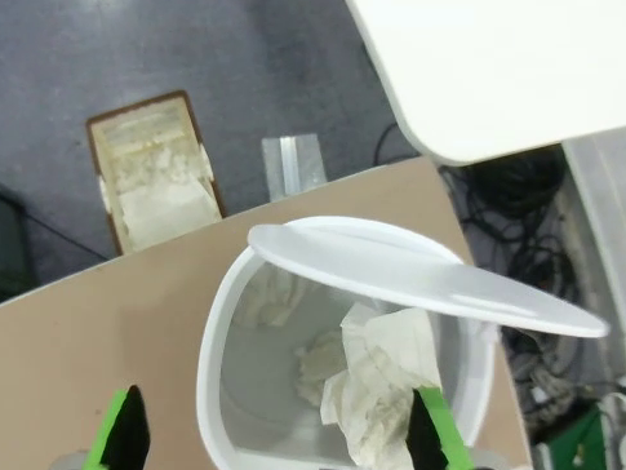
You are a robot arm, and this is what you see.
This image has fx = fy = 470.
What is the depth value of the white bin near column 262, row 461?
Around 18.7 cm
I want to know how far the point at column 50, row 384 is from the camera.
Around 28.6 cm
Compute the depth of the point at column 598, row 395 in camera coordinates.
Around 127.7 cm
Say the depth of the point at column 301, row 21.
Around 134.4 cm
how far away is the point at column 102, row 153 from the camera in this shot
Around 101.3 cm
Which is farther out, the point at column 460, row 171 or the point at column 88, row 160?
The point at column 460, row 171
